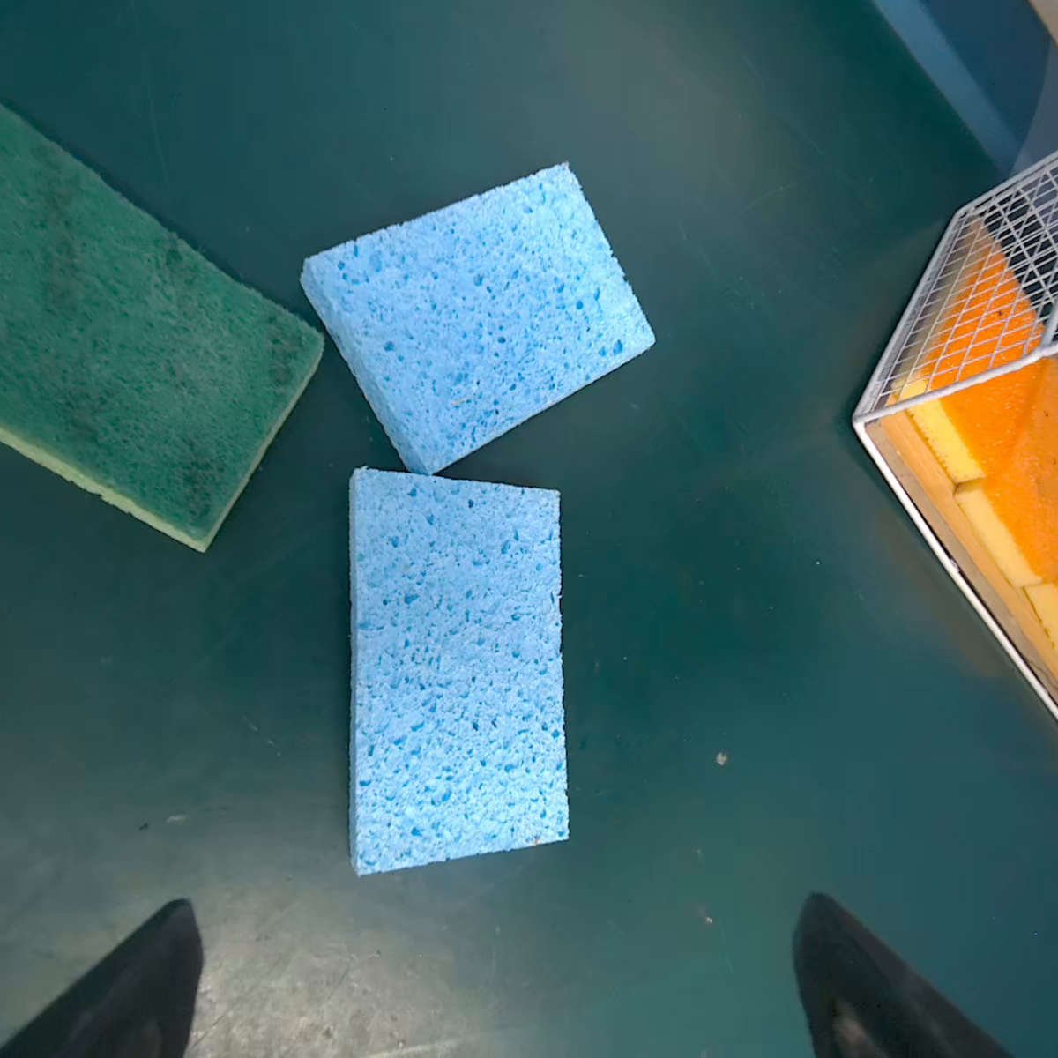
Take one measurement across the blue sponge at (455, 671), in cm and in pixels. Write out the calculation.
Real size ≈ 7.3 cm
Endpoints: (354, 671), (562, 671)
Size in pixels = 562 - 354 = 208 px
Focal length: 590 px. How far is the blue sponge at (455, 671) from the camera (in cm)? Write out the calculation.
Distance = focal length · real size / size in pixels = 590 · 7.3 / 208 = 20.7 cm
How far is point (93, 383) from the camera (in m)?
0.162
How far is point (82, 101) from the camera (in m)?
0.179
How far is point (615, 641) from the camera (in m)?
0.241
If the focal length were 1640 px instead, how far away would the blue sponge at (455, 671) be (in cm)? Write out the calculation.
Distance = focal length · real size / size in pixels = 1640 · 7.3 / 208 = 57.6 cm
